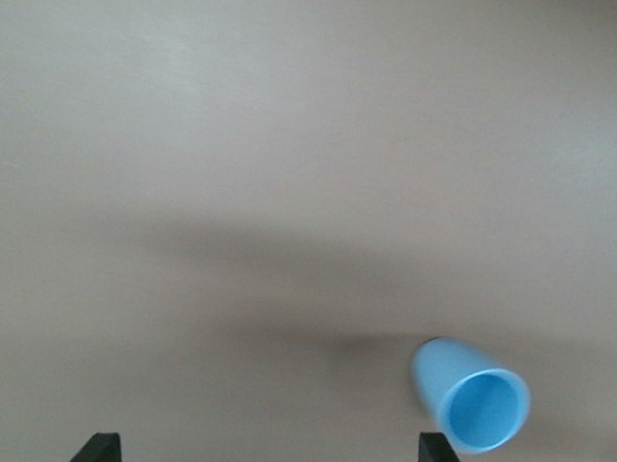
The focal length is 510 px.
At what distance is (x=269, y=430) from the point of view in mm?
521

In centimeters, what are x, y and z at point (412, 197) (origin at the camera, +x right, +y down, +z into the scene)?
(10.1, -3.2, 49.1)

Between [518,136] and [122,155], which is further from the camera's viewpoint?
[518,136]

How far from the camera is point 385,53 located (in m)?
0.459

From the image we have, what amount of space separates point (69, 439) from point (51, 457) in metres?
0.027

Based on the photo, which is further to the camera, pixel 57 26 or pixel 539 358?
pixel 539 358

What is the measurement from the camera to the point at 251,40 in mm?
439

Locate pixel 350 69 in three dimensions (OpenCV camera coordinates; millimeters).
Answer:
(37, -144, 457)

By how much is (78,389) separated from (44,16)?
33.7 cm

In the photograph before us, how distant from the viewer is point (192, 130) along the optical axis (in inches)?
17.61

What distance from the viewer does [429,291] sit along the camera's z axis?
0.515 meters

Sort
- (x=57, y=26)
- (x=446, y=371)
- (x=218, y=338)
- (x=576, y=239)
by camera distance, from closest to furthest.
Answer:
(x=57, y=26)
(x=446, y=371)
(x=218, y=338)
(x=576, y=239)

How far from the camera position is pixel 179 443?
0.508 metres

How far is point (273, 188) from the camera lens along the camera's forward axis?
0.469 meters

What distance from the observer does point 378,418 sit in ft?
1.766

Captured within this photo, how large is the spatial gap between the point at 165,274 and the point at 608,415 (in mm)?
533

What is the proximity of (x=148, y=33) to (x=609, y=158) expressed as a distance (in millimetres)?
458

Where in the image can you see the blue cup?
(474, 397)
